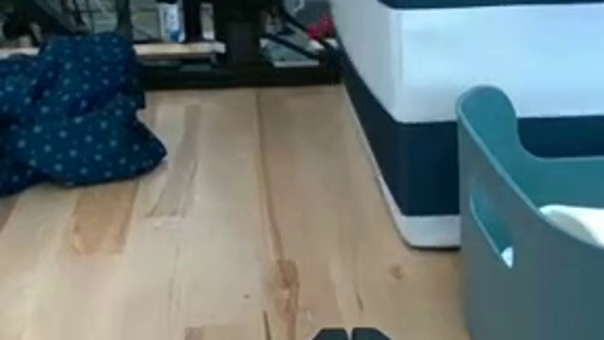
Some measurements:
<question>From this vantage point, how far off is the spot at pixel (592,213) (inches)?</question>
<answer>approx. 13in</answer>
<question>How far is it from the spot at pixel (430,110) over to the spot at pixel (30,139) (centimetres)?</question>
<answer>approx. 29cm</answer>
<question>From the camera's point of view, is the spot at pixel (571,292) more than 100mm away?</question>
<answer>yes</answer>
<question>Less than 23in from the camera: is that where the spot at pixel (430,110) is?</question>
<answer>yes</answer>
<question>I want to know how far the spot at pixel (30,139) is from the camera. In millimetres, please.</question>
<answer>approx. 501mm</answer>
